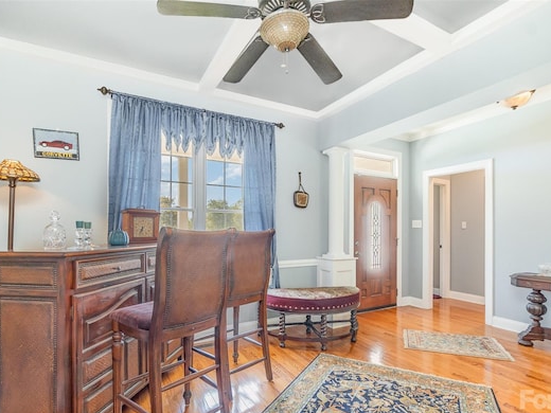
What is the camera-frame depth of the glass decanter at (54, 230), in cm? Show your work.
Opposite edges: (54, 210), (54, 249)
Physical size across the line of sight ≈ 25.9 cm
Size in pixels = 249 - 210 = 39 px
Focal length ≈ 300 px
Distance from the camera = focal length * physical size / size in pixels = 300 * 25.9 / 39 = 199.2 cm
